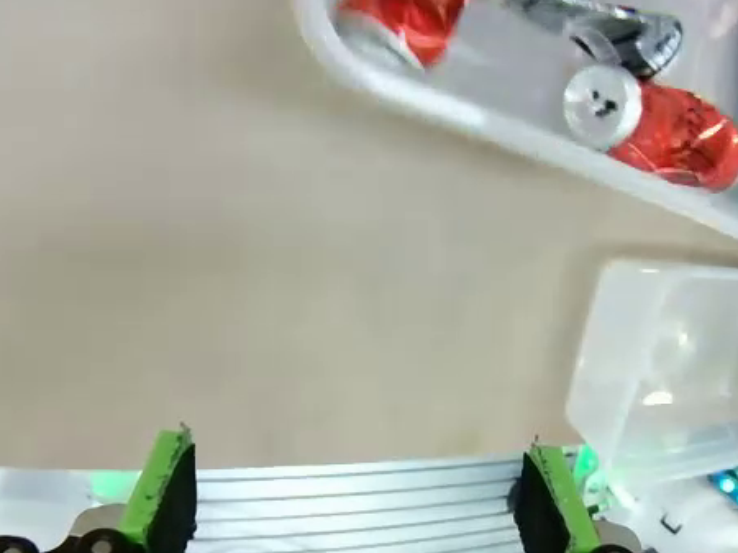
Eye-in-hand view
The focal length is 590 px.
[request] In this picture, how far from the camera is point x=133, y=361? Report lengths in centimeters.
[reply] 42.7 cm.
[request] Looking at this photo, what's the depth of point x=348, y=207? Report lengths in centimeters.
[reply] 44.6 cm.
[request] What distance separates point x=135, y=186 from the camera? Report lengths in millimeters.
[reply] 393 mm.
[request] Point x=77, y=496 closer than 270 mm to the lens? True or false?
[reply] False.
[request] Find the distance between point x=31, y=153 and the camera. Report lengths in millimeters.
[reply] 364 mm.
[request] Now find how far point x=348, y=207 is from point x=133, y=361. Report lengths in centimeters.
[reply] 20.3 cm.
